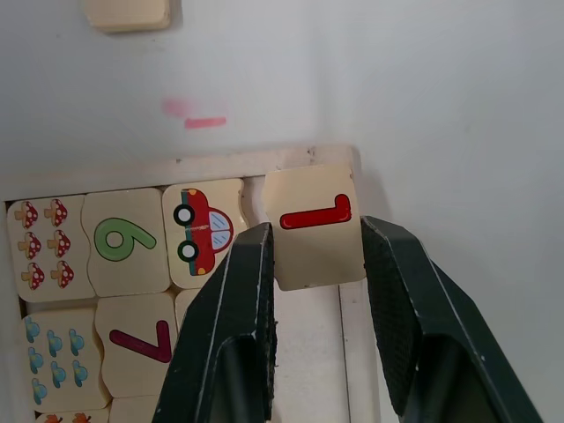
1. Given 7cm, is the point at [34, 399] nearer the camera than that?
No.
2. Let me know the depth of the puzzle board near [221, 166]. In cm, please. No need to be exact.
11cm.
3. For this image, is the point at [58, 264] less than 7cm away from the camera?
No.
